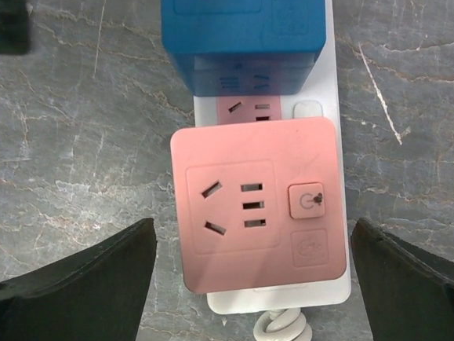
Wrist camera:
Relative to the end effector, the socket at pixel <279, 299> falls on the right.
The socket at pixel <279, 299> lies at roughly eighteen centimetres from the camera.
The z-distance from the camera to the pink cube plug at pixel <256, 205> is twelve centimetres.
